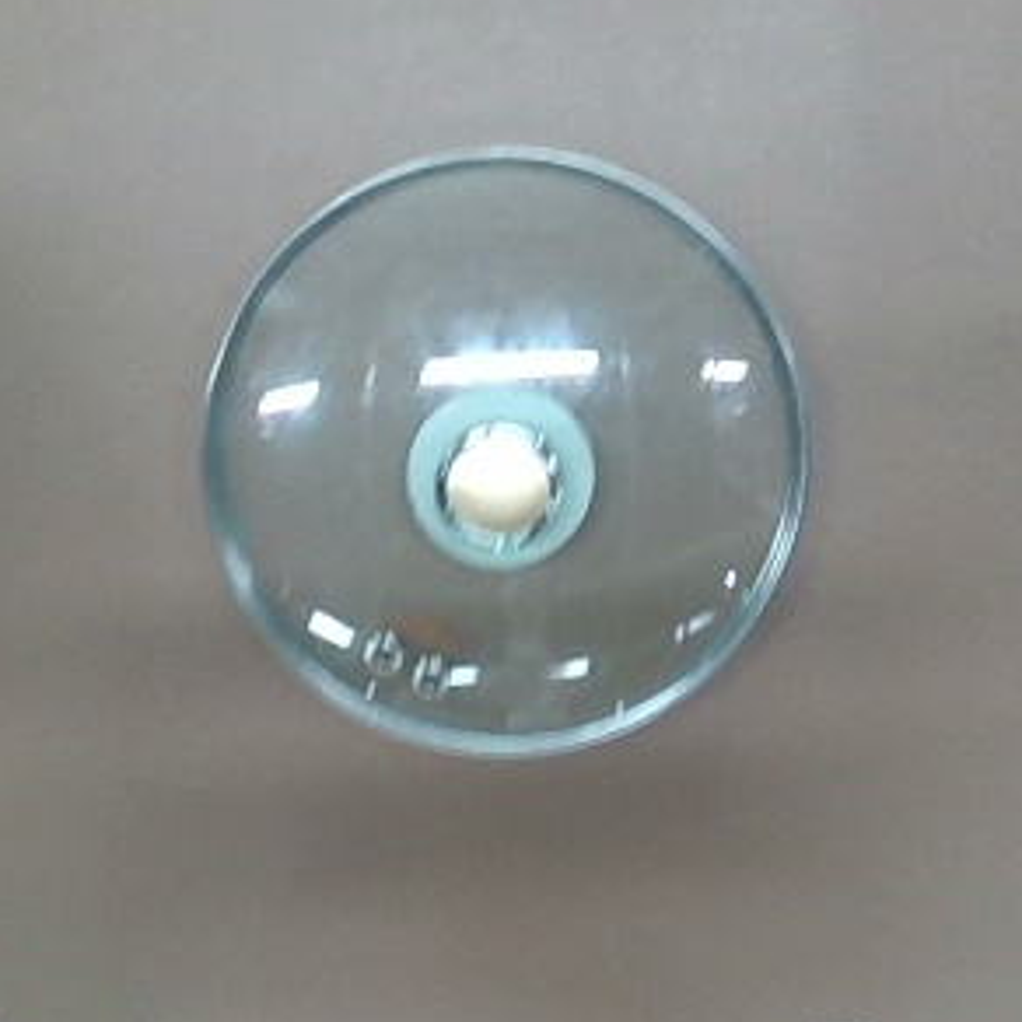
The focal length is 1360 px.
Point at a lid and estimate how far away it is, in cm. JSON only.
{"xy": [509, 442], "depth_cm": 49.1}
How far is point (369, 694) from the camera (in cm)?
56.1
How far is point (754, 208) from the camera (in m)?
0.524
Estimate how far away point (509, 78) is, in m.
0.518
